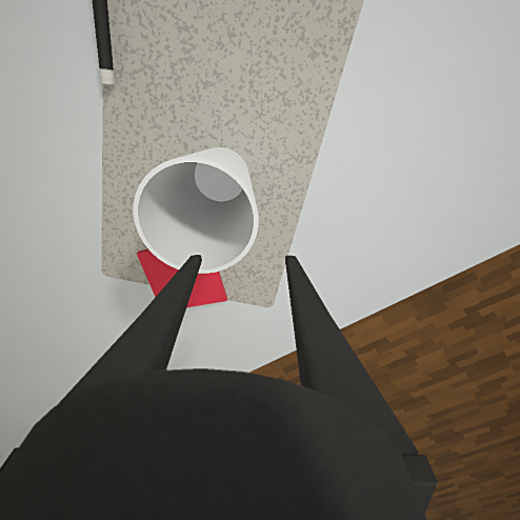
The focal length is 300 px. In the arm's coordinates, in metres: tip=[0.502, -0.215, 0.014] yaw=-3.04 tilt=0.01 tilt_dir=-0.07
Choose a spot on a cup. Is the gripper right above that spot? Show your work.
Cup: pixel (198, 210)
Going straight down, the gripper lands at: (248, 218)
Gap right in the picture ≈ -0.049 m
Gap up in the picture ≈ -0.013 m (measured parallel to the ground, though from here the point appears above the landing spot)
Picture right, in the arm's axes = (cos(yaw), sin(yaw)) = (cos(-3.04), sin(-3.04)) = (-0.995, -0.101)
Picture up, in the arm's axes = (-sin(yaw), cos(yaw)) = (0.101, -0.995)
Move = gap right × picture right + gap up × picture up = -0.049 × (-0.995, -0.101) + (-0.013) × (0.101, -0.995) = (0.047, 0.018) m
New position = tip + move = (0.502, -0.215) + (0.047, 0.018) = (0.549, -0.197) m
Distance to move = √(0.047² + 0.018²) = 0.050 m
Lined up (within 0.02 m)? 0.050 ≥ 0.02, so no
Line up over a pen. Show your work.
Pen: pixel (100, 6)
Going straight down, the gripper lands at: (248, 218)
Gap right in the picture ≈ -0.117 m
Gap up in the picture ≈ 0.146 m
Picture right, in the arm's axes = (cos(yaw), sin(yaw)) = (cos(-3.04), sin(-3.04)) = (-0.995, -0.101)
Picture up, in the arm's axes = (-sin(yaw), cos(yaw)) = (0.101, -0.995)
Move = gap right × picture right + gap up × picture up = -0.117 × (-0.995, -0.101) + 0.146 × (0.101, -0.995) = (0.131, -0.133) m
New position = tip + move = (0.502, -0.215) + (0.131, -0.133) = (0.633, -0.348) m
Distance to move = √(0.131² + (-0.133)²) = 0.187 m
Lined up before moving (within 0.02 m)? 0.187 ≥ 0.02, so no
